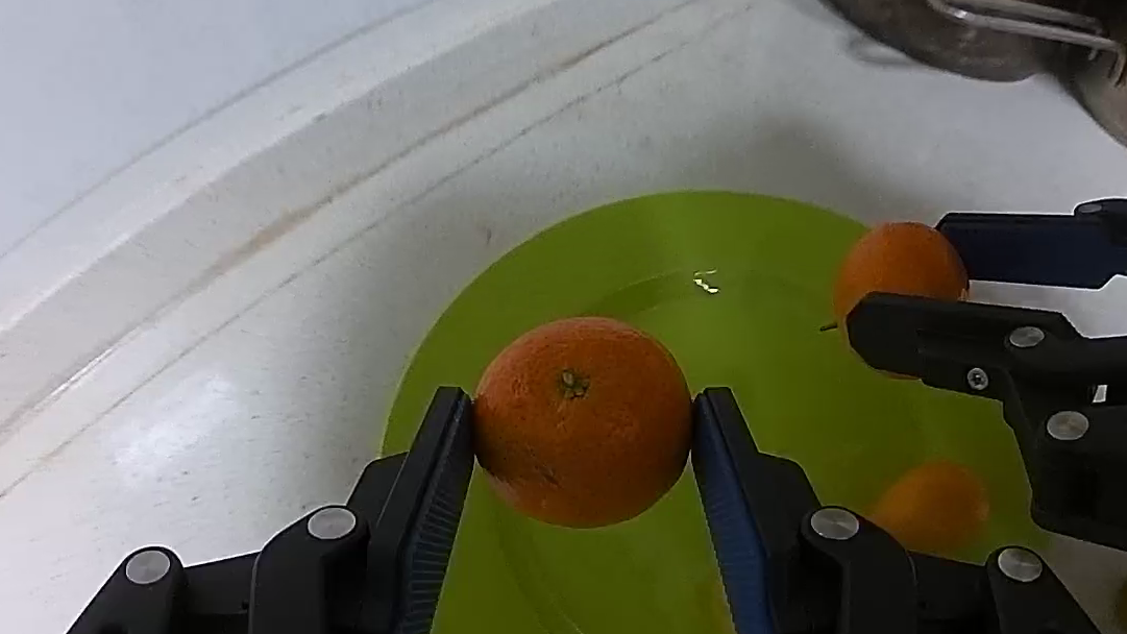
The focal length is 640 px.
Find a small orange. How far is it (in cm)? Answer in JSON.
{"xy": [580, 409], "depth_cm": 10.1}
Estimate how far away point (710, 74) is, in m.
0.345
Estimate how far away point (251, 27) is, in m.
0.222
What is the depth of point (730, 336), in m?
0.226
